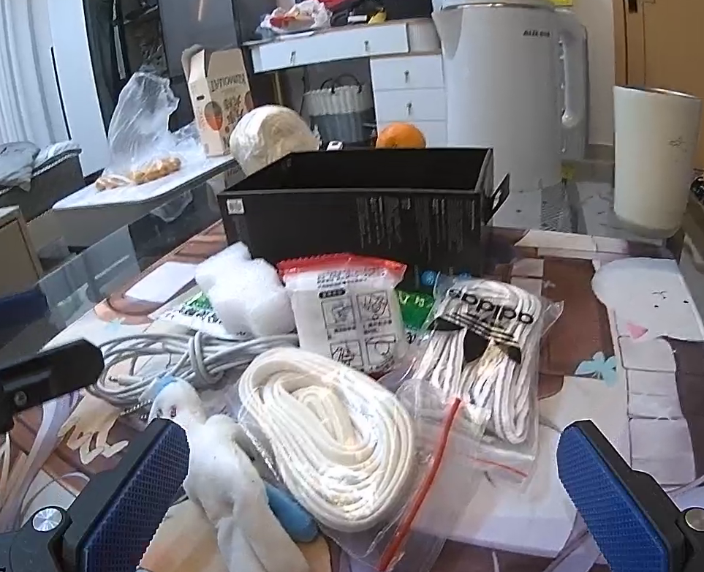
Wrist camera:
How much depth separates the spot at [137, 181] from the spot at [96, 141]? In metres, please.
1.629

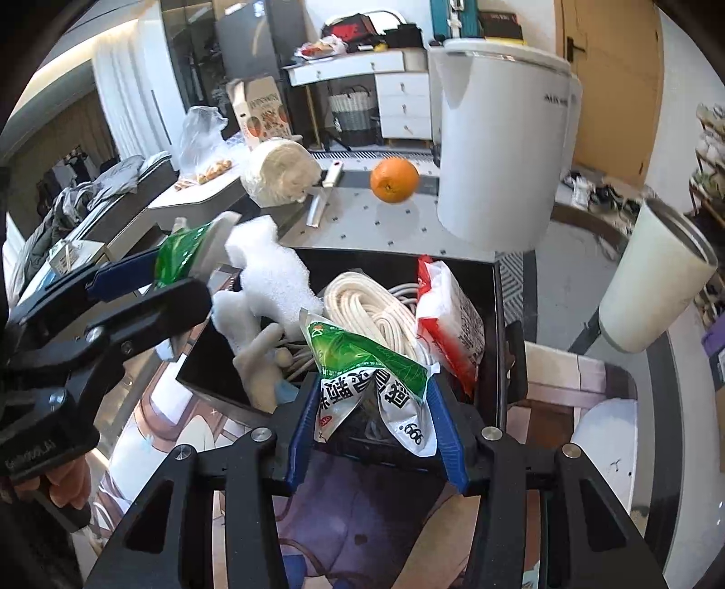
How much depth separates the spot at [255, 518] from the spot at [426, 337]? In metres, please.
0.094

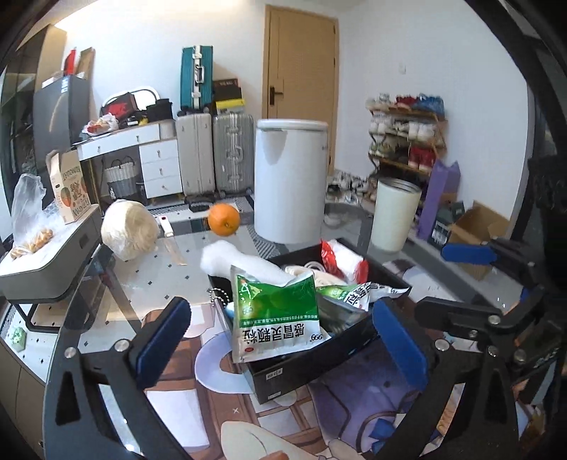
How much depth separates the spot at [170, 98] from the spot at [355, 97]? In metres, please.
0.353

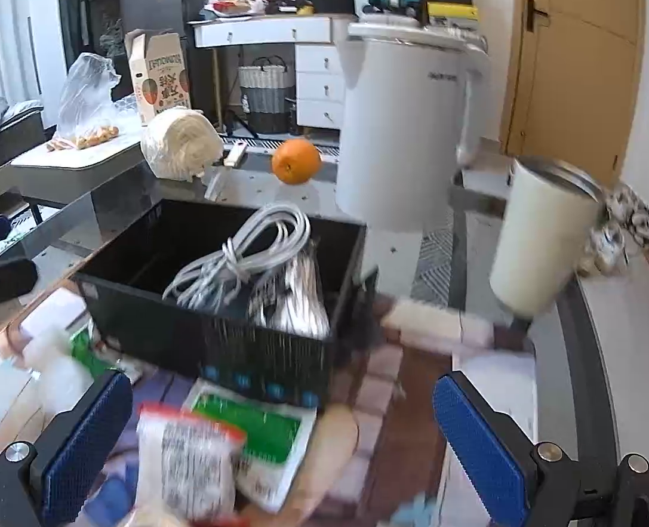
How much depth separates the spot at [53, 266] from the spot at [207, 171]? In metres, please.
0.202

